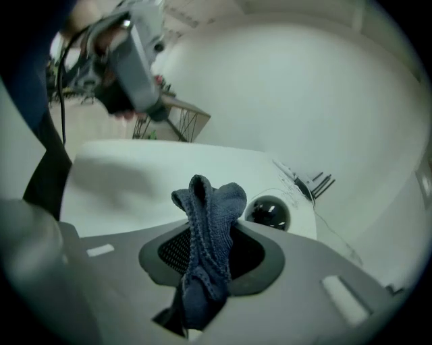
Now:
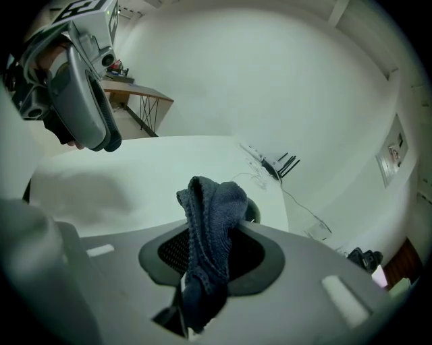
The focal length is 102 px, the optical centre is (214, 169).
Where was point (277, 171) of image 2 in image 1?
[310, 191]
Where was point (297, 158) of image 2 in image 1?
[332, 177]
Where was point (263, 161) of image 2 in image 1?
[296, 179]
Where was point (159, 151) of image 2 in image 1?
[194, 156]
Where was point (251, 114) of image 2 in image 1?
[285, 129]
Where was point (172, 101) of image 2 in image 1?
[209, 116]
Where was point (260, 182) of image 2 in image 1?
[292, 199]
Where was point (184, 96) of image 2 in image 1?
[220, 112]
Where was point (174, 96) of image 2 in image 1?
[211, 111]
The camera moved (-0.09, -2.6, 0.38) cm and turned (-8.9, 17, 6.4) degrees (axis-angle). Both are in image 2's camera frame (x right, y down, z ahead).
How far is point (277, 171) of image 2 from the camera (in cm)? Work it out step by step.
Match in image 1: (310, 191)
Lens distortion: too large to triangulate
Depth by eye ≈ 69.0 cm
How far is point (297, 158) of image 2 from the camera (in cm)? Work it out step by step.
Match in image 1: (332, 177)
Lens distortion: too large to triangulate
Depth by eye ≈ 81.2 cm
